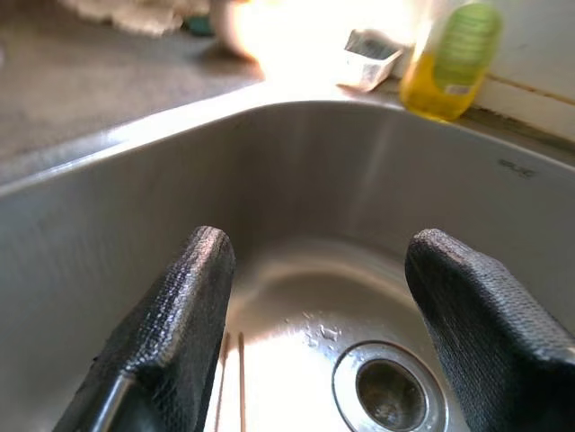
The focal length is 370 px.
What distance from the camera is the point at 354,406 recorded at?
0.34 metres

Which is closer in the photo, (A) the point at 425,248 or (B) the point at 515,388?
(B) the point at 515,388

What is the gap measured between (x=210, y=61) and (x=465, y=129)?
10.21 inches

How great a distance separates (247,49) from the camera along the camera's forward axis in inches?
15.50

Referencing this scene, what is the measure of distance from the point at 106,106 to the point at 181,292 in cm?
25.3

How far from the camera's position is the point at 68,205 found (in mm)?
211

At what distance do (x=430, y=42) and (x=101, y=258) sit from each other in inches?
12.47

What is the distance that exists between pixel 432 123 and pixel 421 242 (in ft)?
0.94

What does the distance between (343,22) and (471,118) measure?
0.594ft

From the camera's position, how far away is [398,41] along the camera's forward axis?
1.305ft

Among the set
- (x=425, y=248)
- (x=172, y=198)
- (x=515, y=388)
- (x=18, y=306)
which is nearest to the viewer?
(x=515, y=388)

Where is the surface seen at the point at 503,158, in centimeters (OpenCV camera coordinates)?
(19.2, -4.8, 32.7)

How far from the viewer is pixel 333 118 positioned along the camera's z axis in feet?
1.16

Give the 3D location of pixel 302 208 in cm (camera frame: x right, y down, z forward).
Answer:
(1.5, -0.4, 40.1)

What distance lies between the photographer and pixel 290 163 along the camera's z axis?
361 millimetres

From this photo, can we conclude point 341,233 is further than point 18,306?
Yes

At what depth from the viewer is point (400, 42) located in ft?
1.30

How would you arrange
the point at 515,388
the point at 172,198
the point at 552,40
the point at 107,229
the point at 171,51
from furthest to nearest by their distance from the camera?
the point at 171,51, the point at 552,40, the point at 172,198, the point at 107,229, the point at 515,388

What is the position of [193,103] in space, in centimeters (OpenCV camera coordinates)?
(-7.7, -8.7, 29.6)

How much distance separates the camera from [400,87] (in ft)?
1.24

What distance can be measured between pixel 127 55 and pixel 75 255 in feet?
0.75

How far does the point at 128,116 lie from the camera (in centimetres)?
26.4
